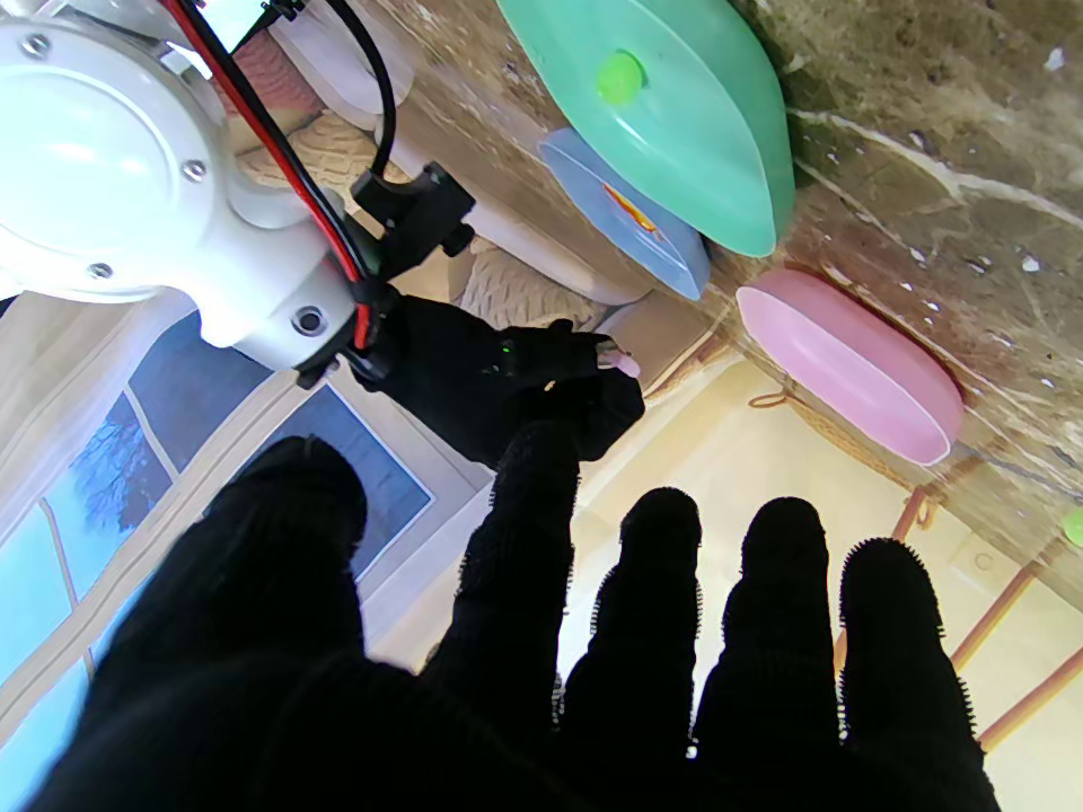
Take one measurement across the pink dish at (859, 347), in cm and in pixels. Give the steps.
Actual size: about 11.4 cm
Edges: (753, 283), (955, 438)
Size in pixels = sqrt((955 - 753)^2 + (438 - 283)^2) = 255 px
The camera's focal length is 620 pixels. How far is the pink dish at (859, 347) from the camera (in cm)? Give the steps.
Depth = focal length * actual size / size in pixels = 620 * 11.4 / 255 = 27.7 cm
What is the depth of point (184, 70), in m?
0.193
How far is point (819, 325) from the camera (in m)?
0.272
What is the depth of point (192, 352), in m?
0.811
